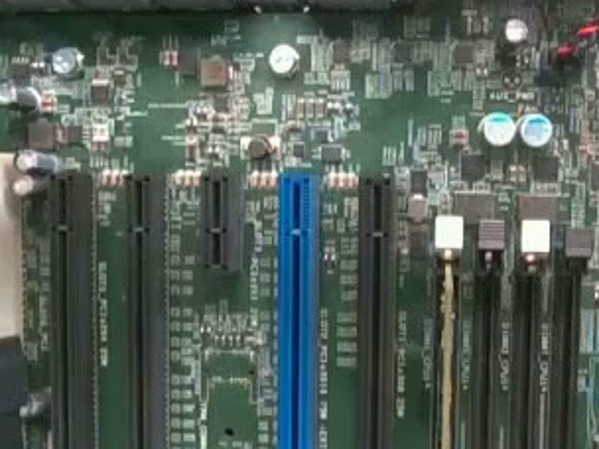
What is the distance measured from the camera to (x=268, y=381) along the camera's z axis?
21.1 centimetres

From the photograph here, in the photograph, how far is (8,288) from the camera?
214 millimetres

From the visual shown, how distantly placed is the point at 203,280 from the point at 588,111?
110 mm

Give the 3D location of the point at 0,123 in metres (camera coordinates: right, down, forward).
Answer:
(-0.081, -0.028, 0.221)

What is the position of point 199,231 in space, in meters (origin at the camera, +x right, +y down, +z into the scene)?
(-0.026, 0.002, 0.212)

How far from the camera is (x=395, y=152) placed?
0.662ft

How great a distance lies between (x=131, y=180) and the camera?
20.5 cm

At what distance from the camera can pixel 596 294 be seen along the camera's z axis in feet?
0.63

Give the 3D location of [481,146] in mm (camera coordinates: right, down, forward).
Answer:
(47, -20, 198)

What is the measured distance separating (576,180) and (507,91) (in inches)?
1.14

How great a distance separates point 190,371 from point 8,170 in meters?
0.07

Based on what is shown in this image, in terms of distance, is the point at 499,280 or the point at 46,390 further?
the point at 46,390

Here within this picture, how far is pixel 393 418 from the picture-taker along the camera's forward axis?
8.03 inches

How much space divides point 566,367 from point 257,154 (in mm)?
98

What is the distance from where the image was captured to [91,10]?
215 mm

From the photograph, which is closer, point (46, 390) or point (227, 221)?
point (227, 221)

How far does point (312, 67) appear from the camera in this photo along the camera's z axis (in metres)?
0.20

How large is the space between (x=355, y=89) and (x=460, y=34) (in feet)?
0.10

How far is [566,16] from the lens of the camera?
19.1 cm

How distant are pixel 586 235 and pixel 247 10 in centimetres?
10.5
